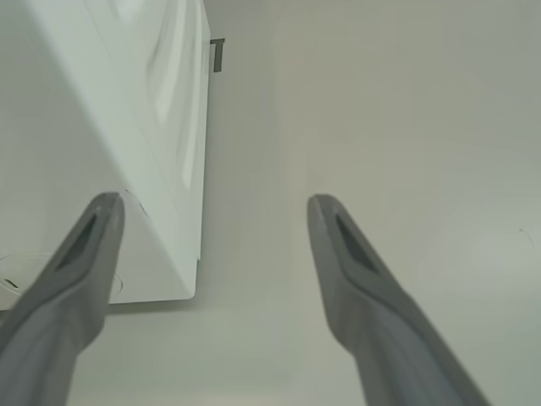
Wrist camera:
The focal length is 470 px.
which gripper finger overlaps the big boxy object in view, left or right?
the left one
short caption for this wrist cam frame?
Open gripper near a white boxy object
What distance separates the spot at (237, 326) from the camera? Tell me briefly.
I'd say 45.9cm.
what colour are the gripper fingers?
grey
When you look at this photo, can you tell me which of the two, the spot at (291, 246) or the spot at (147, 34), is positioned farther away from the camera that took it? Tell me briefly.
The farther one is the spot at (291, 246).
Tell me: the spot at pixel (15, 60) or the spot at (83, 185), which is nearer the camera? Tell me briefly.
The spot at pixel (15, 60).
